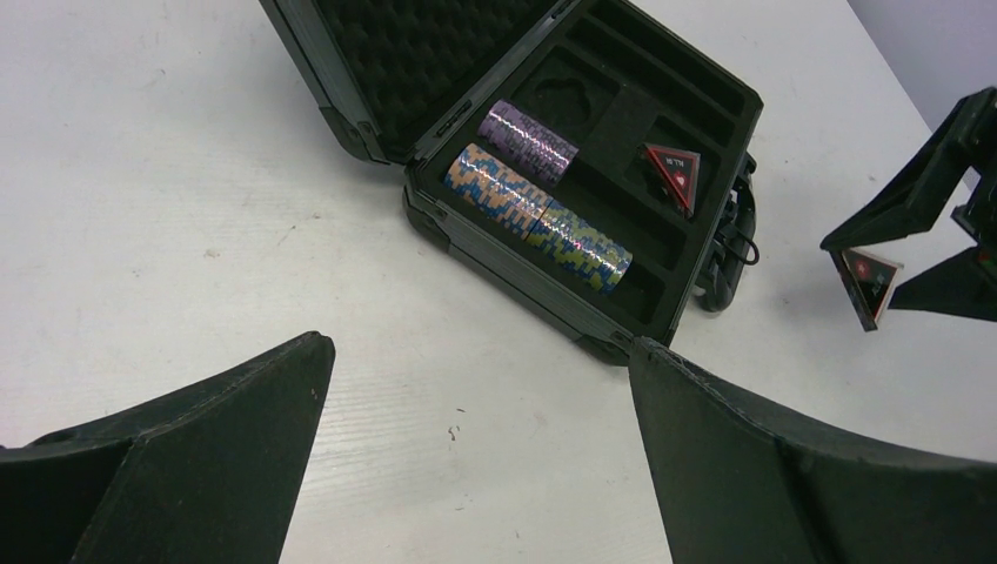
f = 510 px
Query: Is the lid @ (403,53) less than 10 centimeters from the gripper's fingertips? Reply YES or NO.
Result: NO.
